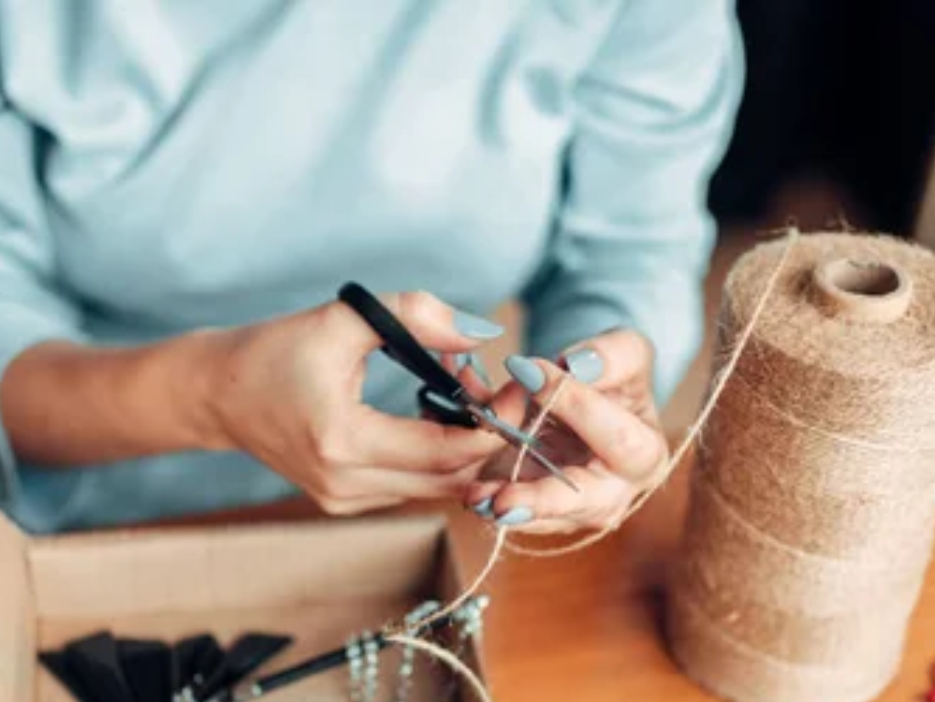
<question>From the image, estimate how long the small jewelry tool at [439, 380] really is.
Options: 7.9 centimetres | 16.4 centimetres | 11.4 centimetres</question>
<answer>11.4 centimetres</answer>
